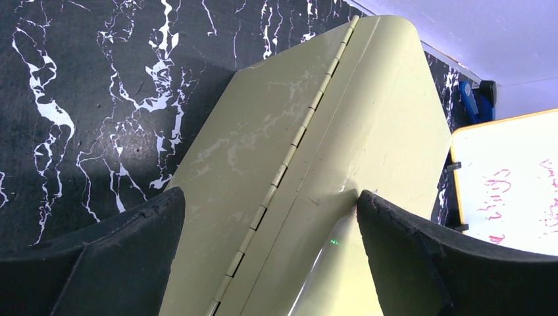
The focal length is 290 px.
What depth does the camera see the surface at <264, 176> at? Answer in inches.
I'd estimate 6.3in.

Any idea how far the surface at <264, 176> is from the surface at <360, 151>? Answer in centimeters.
It's about 5.3cm.

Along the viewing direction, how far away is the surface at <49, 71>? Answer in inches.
That's 9.0in.

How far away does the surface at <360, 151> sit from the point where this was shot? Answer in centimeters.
Its depth is about 14.6cm.

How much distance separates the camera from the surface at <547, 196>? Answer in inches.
22.2in, roughly.

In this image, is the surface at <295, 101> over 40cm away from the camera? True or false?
false

